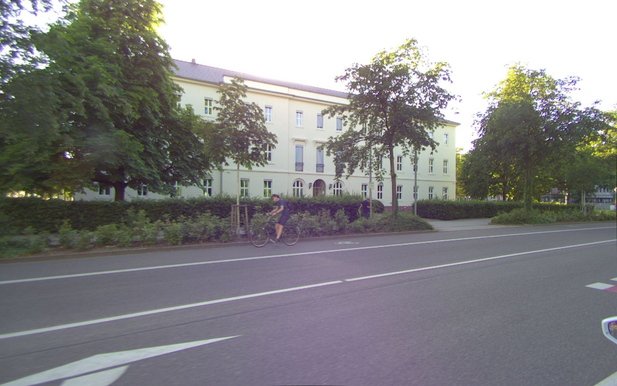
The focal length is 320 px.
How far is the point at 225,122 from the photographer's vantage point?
11485 mm

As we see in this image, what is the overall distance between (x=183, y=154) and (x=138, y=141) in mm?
3089

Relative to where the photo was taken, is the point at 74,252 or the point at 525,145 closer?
the point at 74,252

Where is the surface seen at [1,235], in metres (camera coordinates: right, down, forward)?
(-9.20, 1.15, 9.40)

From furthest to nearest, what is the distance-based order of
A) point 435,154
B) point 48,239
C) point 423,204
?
point 435,154 > point 423,204 > point 48,239

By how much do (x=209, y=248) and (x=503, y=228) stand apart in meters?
15.1

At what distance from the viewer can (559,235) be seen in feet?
42.9

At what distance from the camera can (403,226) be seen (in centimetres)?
1624

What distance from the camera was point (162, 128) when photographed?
64.0 ft

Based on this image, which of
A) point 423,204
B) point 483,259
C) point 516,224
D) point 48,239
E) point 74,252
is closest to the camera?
point 483,259

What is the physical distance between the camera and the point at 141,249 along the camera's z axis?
32.0ft

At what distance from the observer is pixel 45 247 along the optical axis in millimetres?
9002

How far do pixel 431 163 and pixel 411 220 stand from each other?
34.1 meters

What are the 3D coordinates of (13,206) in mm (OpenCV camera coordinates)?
(-11979, 443, 12751)

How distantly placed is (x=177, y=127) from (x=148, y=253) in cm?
1463

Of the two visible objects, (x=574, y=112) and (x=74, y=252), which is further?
(x=574, y=112)

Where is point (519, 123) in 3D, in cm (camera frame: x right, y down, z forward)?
(1368, -454, 2070)

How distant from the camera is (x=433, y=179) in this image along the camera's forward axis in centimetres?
4790

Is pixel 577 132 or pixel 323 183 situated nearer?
pixel 577 132

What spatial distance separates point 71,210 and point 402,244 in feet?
45.7

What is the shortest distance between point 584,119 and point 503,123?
4.98 metres

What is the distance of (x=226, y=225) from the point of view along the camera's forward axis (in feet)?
42.7

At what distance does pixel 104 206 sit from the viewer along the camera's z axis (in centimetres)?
1444
